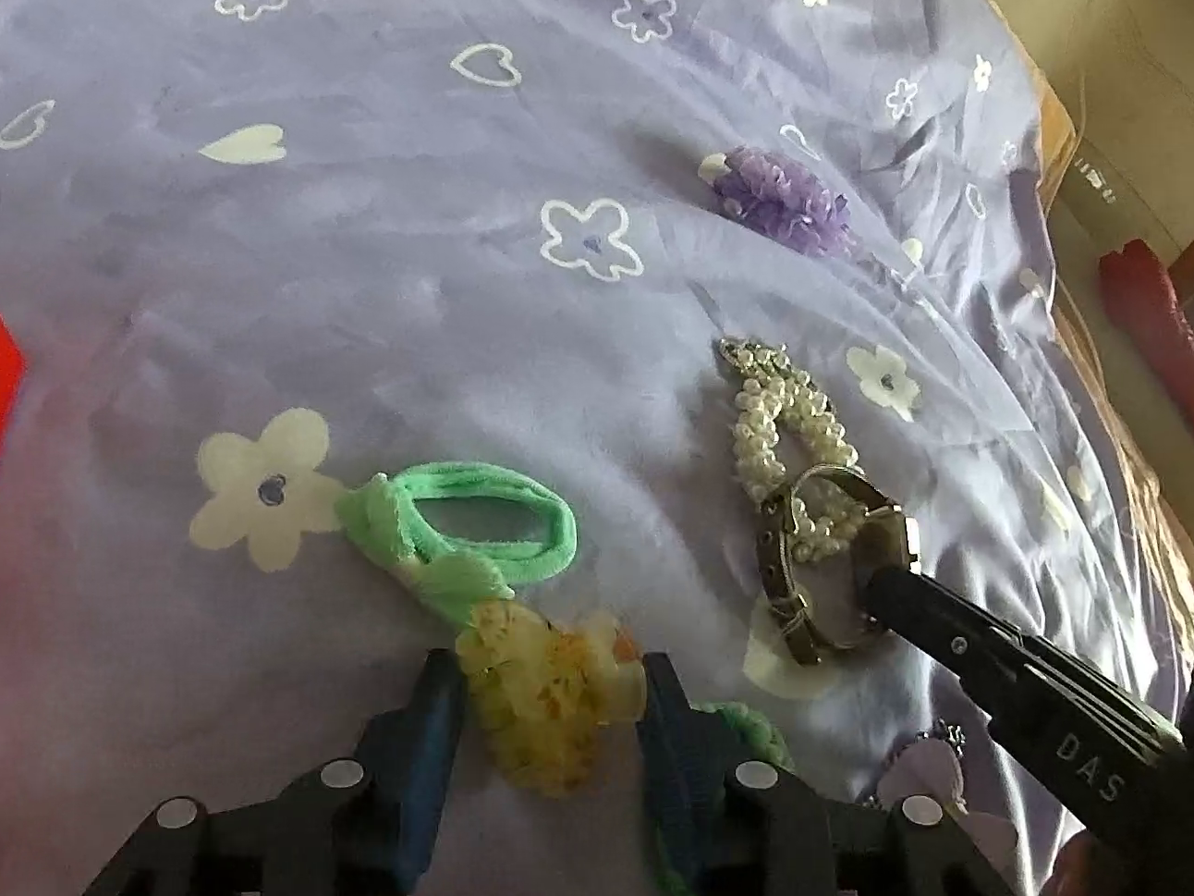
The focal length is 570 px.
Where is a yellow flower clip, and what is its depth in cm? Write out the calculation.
Position in the image: (545, 689)
Edges: (477, 714), (638, 660)
Apparent size = sqrt((638 - 477)^2 + (714 - 660)^2) = 170 px
Physical size: about 3.4 cm
Distance from the camera = focal length * physical size / apparent size = 570 * 3.4 / 170 = 11.4 cm
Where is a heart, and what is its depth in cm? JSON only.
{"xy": [248, 146], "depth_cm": 16.6}
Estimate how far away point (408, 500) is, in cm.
11.9
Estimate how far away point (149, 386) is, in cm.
13.0
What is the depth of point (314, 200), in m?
0.165
